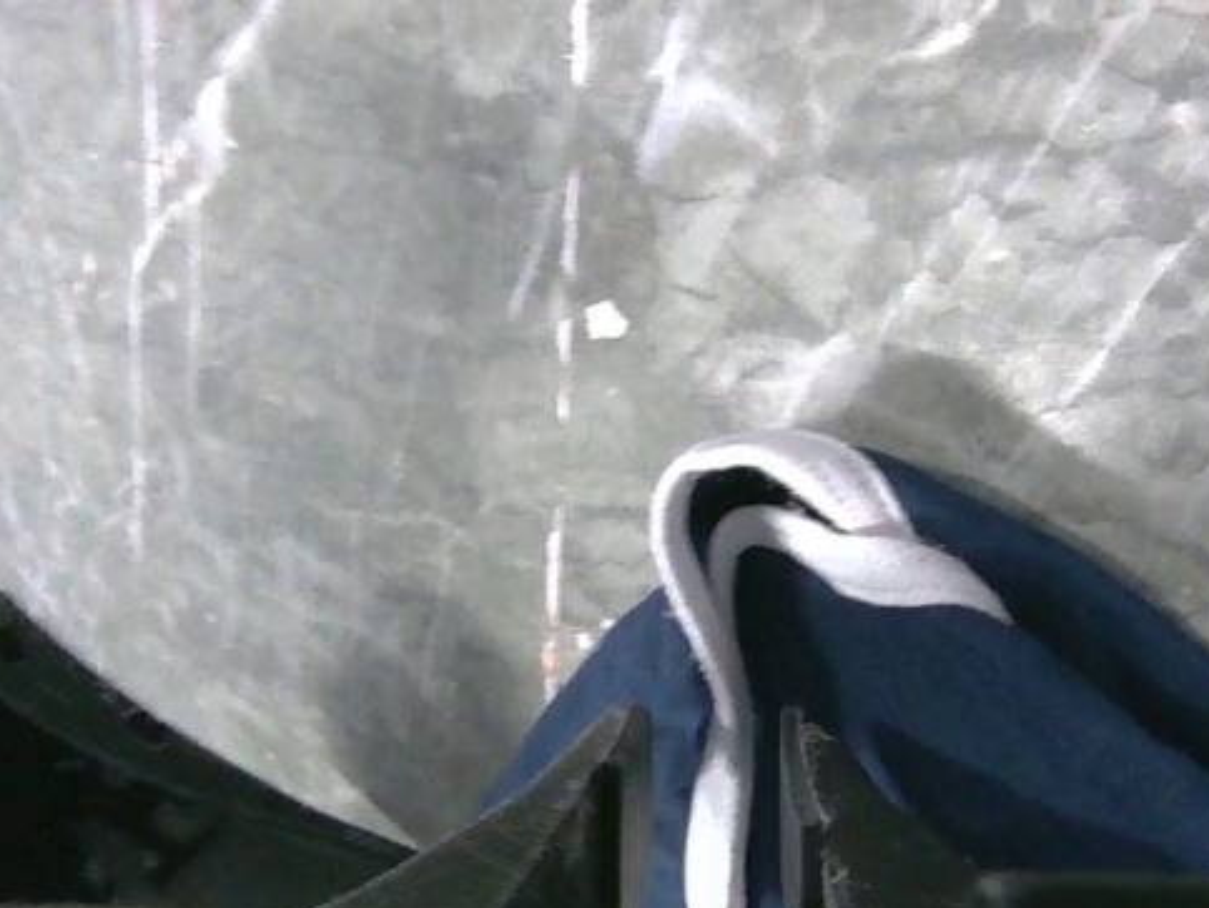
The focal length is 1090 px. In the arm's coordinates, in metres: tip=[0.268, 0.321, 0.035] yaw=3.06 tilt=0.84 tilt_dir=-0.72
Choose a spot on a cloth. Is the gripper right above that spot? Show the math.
Cloth: at (1047, 721)
Where the gripper would land: (742, 720)
Gap right in the image ~ 0.040 m
Gap up in the image ~ 0.011 m
Image right, in the arm's axes = (cos(yaw), sin(yaw)) = (cos(3.06), sin(3.06)) = (-0.997, 0.082)
Image up, in the arm's axes = (-sin(yaw), cos(yaw)) = (-0.082, -0.997)
Move = gap right * image right + gap up * image up = 0.040 * (-0.997, 0.082) + 0.011 * (-0.082, -0.997) = (-0.041, -0.008) m
Target = tip + move = (0.268, 0.321) + (-0.041, -0.008) = (0.227, 0.313) m
Length of the move = sqrt((-0.041)**2 + (-0.008)**2) = 0.042 m
Lined up (within 0.02 m)? 0.042 >= 0.02, so no
